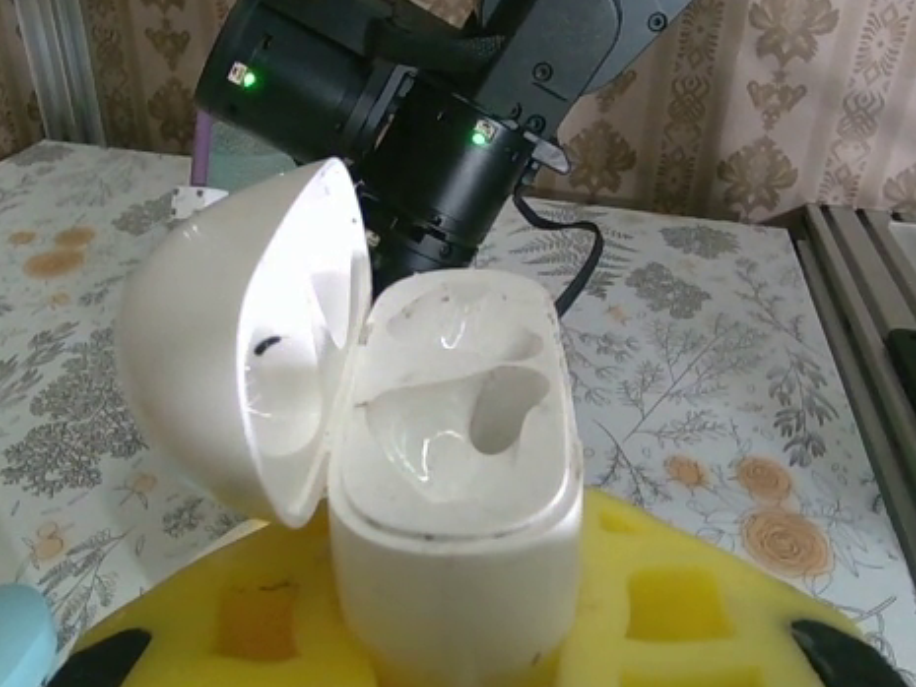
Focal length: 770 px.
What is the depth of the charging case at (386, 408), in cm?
6.7
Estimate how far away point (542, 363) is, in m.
0.073
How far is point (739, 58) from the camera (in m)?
0.634
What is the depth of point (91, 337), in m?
0.469
